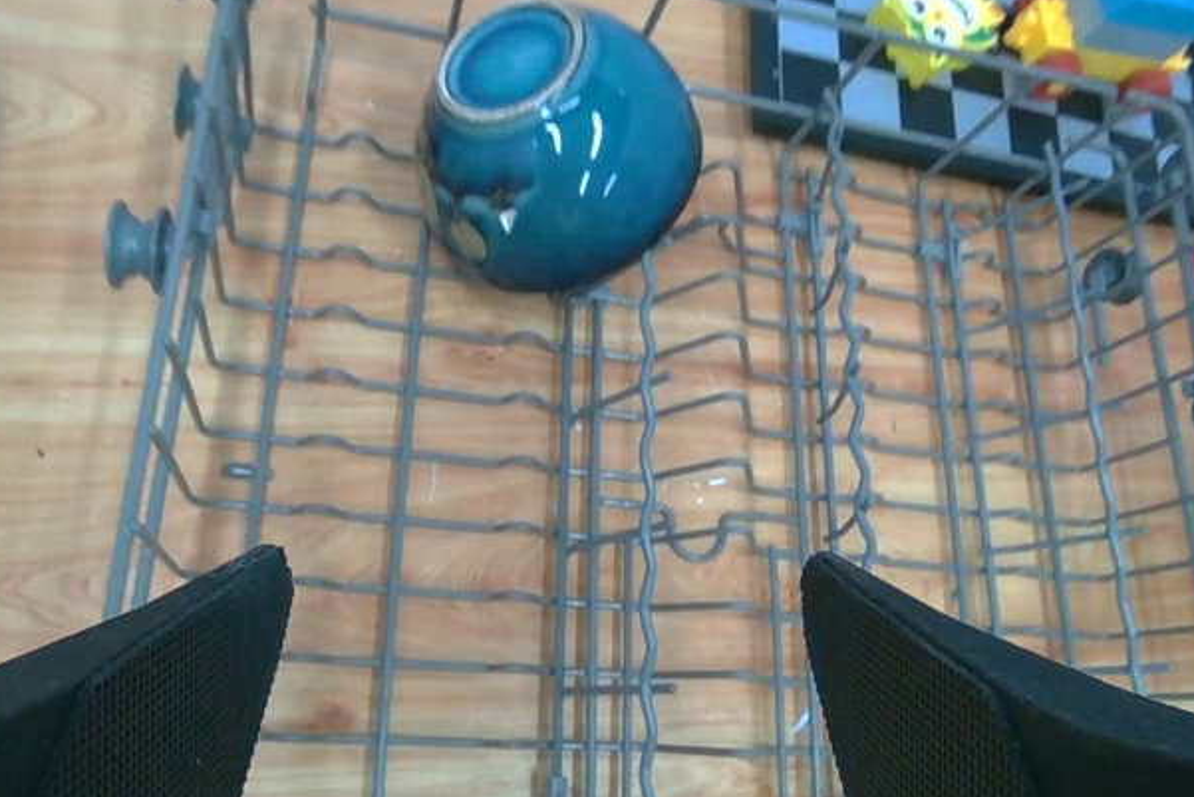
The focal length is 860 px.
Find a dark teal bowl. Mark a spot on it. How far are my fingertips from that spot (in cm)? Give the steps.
Where the fingertips would meet: pixel (541, 568), depth: about 14.9 cm
Dark teal bowl: pixel (557, 144), depth: about 31.4 cm
Ahead = object depth - fingertip depth = 31.4 - 14.9 = 16.5 cm
Right of the fingertips: about 0.5 cm
Down from the fingertips: about -13.5 cm
Straight-line distance = sqrt(ahead^2 + right^2 + down^2) = sqrt(16.5^2 + 0.5^2 + (-13.5)^2) = 21.3 cm
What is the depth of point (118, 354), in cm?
34.9
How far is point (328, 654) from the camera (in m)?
0.34
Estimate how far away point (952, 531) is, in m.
0.42
